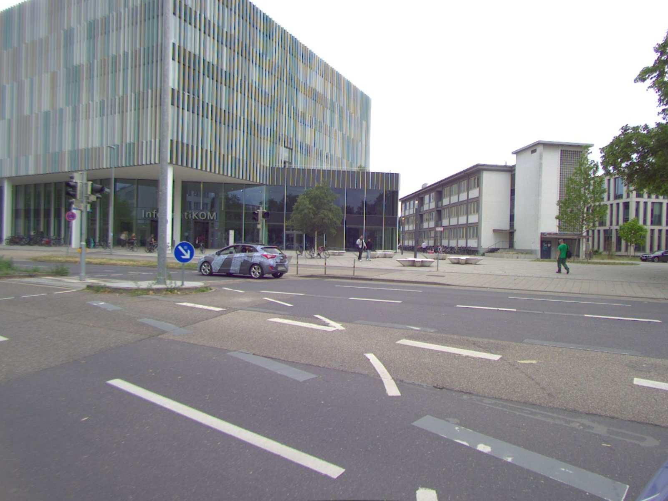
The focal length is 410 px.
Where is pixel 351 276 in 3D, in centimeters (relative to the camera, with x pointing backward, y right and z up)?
(-1890, 80, -112)

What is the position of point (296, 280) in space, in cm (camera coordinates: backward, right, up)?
(-1704, -152, -117)

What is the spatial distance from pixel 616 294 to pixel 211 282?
47.2 ft

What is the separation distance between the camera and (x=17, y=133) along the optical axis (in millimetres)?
51167

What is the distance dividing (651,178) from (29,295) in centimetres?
2625

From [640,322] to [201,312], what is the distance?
28.3ft

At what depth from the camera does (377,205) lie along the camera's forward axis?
52.6m

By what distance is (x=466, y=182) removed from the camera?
5717 cm

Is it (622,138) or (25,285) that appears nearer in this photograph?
(25,285)

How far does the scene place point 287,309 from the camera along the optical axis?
8.74m

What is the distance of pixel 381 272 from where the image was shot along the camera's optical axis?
829 inches

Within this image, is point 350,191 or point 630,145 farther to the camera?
point 350,191

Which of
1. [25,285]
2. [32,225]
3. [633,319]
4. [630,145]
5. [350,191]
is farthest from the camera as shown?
[32,225]

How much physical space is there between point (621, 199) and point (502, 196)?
2341cm

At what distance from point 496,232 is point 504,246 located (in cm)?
208

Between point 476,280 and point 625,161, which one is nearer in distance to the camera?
point 476,280

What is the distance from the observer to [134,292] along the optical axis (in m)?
10.9

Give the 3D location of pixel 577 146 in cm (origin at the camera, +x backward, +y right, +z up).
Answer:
(-4604, 2792, 1147)

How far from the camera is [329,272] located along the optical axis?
20661 millimetres

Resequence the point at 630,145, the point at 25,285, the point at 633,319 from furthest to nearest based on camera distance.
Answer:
the point at 630,145, the point at 25,285, the point at 633,319

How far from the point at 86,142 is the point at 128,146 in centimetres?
669

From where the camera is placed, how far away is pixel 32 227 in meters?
58.6

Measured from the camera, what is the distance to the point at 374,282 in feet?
56.9
